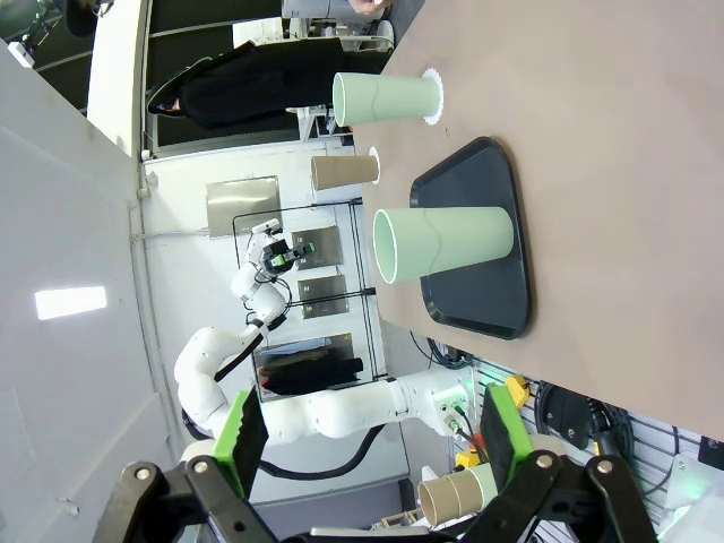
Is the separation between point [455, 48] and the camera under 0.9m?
Yes.
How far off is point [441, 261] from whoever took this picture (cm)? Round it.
Roughly 46cm.
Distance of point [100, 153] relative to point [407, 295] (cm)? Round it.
They're about 331cm apart.
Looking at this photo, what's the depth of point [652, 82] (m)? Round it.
0.24m, roughly.
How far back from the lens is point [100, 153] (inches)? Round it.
It's 115in away.
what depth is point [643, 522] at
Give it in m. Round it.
About 0.07m.
